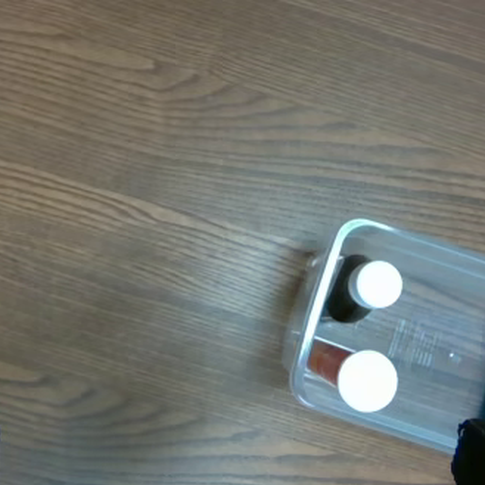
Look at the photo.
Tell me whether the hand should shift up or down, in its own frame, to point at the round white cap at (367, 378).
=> down
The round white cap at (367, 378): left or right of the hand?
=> right
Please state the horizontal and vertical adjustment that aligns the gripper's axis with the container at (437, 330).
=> right: 188 millimeters, down: 165 millimeters
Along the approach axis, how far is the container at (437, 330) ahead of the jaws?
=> 284 millimeters
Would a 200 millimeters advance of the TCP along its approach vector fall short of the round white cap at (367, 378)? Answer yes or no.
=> no
